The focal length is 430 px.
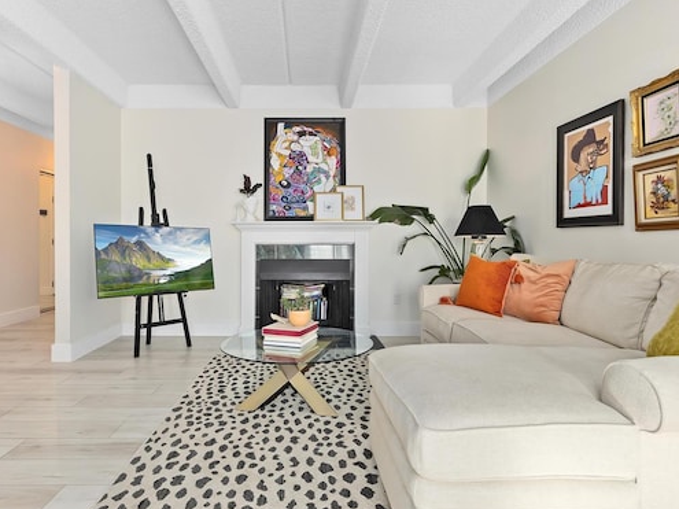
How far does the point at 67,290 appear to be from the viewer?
352 centimetres

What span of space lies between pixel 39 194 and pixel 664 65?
671cm

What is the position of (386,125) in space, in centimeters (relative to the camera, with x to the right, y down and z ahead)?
(48, -137, 462)

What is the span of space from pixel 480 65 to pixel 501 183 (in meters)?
1.15

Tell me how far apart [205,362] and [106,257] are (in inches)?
47.9

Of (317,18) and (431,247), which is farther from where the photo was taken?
(431,247)

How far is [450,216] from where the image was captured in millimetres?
4683

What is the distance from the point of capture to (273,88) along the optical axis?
451cm

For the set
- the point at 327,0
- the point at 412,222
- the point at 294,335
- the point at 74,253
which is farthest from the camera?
the point at 412,222

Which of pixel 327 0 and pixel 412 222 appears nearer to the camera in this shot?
pixel 327 0

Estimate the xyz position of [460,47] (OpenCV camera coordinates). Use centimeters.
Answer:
(101, -175, 371)

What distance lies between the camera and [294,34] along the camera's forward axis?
3.38m

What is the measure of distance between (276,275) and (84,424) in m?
2.53

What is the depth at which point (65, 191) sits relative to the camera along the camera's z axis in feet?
11.4

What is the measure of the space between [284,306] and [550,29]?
3.31 meters

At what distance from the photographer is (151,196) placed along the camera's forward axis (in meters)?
4.18

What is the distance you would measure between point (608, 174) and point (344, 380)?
2.22m

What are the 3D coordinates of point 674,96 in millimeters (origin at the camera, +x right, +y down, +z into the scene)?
(1787, -849, 2463)

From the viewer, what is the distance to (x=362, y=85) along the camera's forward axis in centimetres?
453

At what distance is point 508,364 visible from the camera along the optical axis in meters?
1.68

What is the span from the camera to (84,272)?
376cm

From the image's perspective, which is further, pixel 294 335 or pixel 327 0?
pixel 327 0

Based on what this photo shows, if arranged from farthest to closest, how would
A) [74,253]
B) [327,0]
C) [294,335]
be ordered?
[74,253], [327,0], [294,335]
